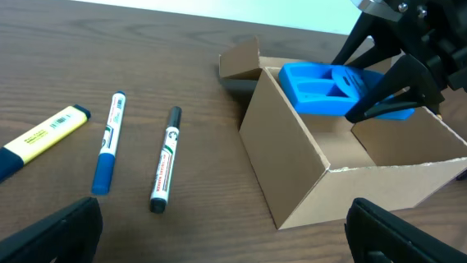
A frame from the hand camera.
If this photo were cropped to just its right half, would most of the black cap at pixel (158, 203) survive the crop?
no

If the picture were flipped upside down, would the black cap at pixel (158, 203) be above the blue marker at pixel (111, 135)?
yes

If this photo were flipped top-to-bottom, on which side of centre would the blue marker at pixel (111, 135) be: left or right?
left

